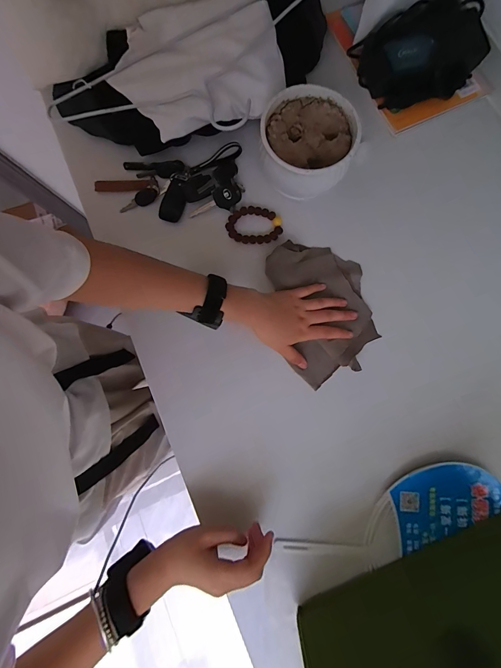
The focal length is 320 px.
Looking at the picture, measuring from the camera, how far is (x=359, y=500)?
0.480 m

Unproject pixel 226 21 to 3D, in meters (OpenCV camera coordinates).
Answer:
(-0.038, -0.485, 0.412)

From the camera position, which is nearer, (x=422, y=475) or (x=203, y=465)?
(x=422, y=475)

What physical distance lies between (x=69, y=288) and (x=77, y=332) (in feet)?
0.993

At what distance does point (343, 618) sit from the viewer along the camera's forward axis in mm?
452

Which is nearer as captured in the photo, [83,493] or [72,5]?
[72,5]

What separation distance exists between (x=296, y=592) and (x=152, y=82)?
28.20 inches

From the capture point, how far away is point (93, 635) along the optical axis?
0.405m

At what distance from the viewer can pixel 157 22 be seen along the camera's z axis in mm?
402

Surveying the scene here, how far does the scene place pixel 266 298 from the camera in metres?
0.416

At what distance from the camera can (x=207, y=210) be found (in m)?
0.485

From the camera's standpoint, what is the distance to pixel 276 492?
1.648 ft

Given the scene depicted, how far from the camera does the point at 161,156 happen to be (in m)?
0.474

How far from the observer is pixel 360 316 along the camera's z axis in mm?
478

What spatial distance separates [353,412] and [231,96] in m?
0.503

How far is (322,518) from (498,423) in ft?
0.907

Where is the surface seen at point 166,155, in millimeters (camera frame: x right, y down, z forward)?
(-138, -298, 479)

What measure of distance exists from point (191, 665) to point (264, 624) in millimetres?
1224

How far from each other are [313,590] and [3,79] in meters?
0.925

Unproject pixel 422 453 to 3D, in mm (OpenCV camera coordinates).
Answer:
(232, 148, 479)

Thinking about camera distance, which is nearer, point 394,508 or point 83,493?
point 394,508
